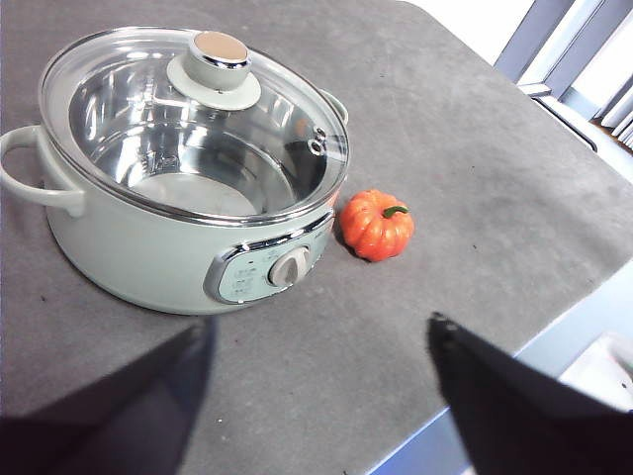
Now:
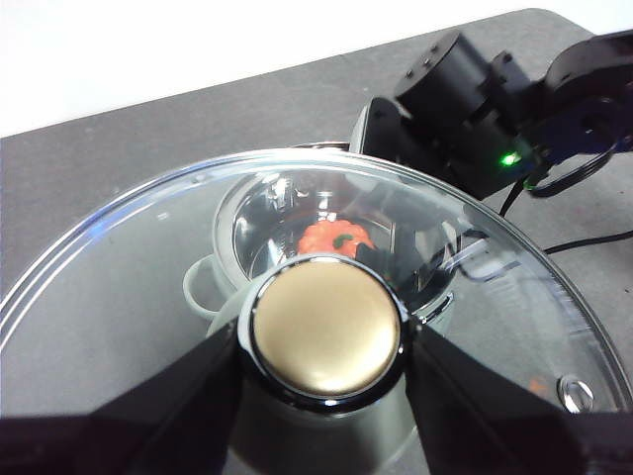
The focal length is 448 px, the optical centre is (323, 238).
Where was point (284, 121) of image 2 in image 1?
hidden
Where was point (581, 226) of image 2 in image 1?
[437, 188]
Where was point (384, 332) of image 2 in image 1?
moved
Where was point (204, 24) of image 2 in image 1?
out of view
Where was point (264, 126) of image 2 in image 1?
hidden
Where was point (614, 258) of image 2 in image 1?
[463, 218]
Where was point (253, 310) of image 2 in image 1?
moved
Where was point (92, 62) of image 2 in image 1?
out of view
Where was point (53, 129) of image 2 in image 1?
out of view
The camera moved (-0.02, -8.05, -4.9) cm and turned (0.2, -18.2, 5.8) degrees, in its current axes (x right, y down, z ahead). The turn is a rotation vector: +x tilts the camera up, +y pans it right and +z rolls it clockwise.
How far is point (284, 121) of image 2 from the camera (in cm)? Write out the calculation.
In image 1: hidden, so can't triangulate
Depth by eye ≈ 77.3 cm
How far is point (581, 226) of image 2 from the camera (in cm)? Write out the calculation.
In image 1: (437, 188)
Lens distortion: small
Corrected for the turn = (437, 188) rotated by (-0.2, 18.2, -5.8) degrees = (601, 162)
Shift in y = 162 - 226 = -64 px
Pixels from centre = 162 - 238 = -76 px
Depth = (focal length · move down - pixels from centre · move ahead) / shift = (448 · (-8.05) - (-76) · (-4.9)) / (-64) = (-3606.4 - 372.4) / (-64) = -3978.8 / (-64) = 62.2 cm
